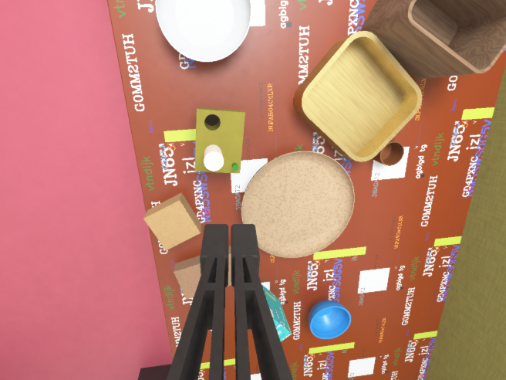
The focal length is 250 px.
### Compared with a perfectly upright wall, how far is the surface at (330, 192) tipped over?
around 90 degrees

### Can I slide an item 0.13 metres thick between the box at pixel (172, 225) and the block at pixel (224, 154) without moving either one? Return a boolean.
false

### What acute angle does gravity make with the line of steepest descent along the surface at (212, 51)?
around 55 degrees

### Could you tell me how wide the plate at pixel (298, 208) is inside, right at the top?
around 0.23 metres

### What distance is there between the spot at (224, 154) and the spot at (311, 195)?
around 0.22 metres

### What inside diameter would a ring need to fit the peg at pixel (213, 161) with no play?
around 0.03 metres

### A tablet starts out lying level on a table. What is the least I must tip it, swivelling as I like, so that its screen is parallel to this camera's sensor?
around 23 degrees

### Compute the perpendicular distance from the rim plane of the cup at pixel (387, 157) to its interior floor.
around 0.03 metres

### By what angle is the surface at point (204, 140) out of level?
around 0 degrees

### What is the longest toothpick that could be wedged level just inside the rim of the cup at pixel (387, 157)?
around 0.04 metres

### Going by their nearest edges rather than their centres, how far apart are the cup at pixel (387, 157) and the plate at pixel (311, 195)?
around 0.06 metres

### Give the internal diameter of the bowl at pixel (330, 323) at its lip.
around 0.09 metres

